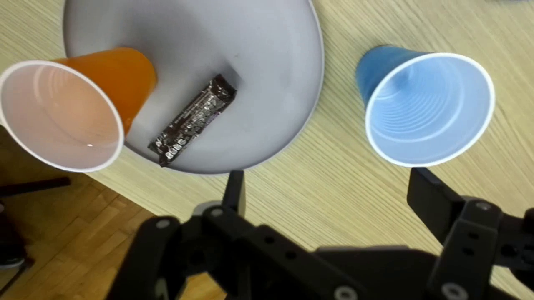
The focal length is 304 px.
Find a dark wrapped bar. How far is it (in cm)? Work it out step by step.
Location: (194, 121)
Edge pixels: (181, 111), (201, 131)
Apparent span = √((201 − 181)² + (131 − 111)²) = 28 px
Actual span ≈ 3.0 cm
Distance from the camera = focal length × actual span / apparent span = 304 × 3.0 / 28 = 32.6 cm
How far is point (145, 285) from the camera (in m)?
0.078
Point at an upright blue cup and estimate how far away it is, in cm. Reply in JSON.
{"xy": [429, 108], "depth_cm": 28.4}
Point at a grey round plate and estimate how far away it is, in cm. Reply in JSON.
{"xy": [267, 92], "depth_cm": 33.9}
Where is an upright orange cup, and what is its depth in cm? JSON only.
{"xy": [125, 79], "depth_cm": 26.2}
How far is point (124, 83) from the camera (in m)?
0.256
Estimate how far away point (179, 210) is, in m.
0.432
